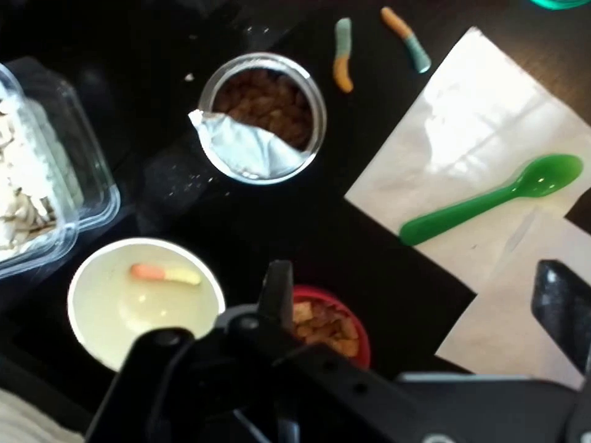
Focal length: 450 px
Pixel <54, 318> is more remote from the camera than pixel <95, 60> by 2.2 in.
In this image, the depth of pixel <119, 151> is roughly 15.1 in.
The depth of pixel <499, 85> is 13.8 in.
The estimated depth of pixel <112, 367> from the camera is 14.0 in.
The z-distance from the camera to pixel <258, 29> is 13.9 in.
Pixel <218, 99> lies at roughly 12.5 in from the camera.
